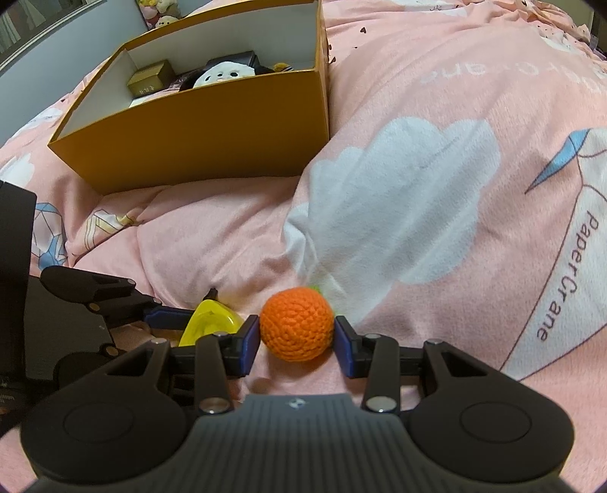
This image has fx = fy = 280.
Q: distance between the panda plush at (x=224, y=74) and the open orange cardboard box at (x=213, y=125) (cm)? About 7.9 cm
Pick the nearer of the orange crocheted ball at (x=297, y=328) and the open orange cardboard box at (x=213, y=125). The orange crocheted ball
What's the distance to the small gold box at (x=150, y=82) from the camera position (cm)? About 31.0 cm
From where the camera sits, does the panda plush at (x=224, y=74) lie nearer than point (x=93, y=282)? No
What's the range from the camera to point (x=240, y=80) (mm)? About 167 mm
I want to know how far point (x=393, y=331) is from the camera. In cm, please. About 12.6 cm
